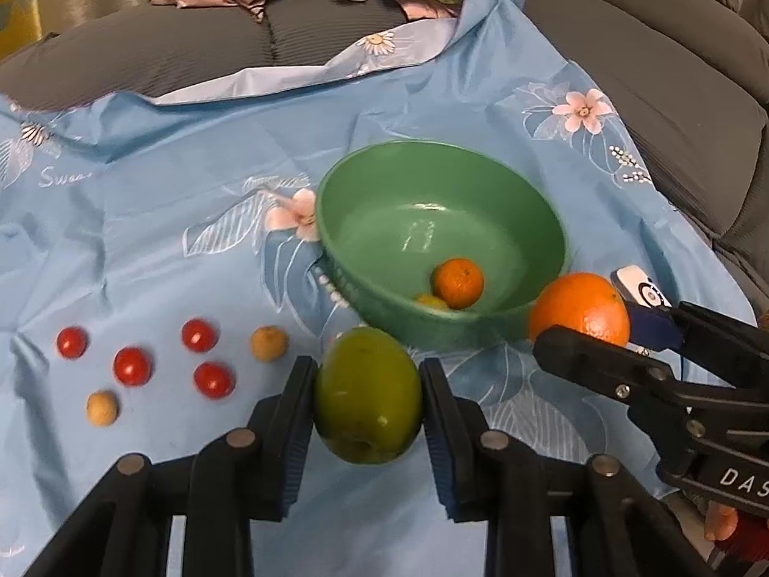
In comparison with the green apple, is the blue flowered cloth located at (158, 217) positioned left or right in the photo?

Left

If the gripper picked up the green apple, would it bring it closer to the camera or farther from the camera to place it at the green bowl located at (371, 180)?

Farther

The spot occupied by the small tangerine located at (457, 281) is where the green bowl located at (371, 180) needs to end up; what move in the camera's left/right, up/down and forward/back directions gets it there? (in mm)

Right by 68 millimeters; down by 94 millimeters; back by 51 millimeters

Is the green apple more than 70 millimeters in width?

No

When the green apple is the comparison point, does the blue flowered cloth located at (158, 217) sit closer to the camera or farther from it?

Farther

vertically in the picture, does the blue flowered cloth located at (158, 217) go down or up to reach the green apple?

Down

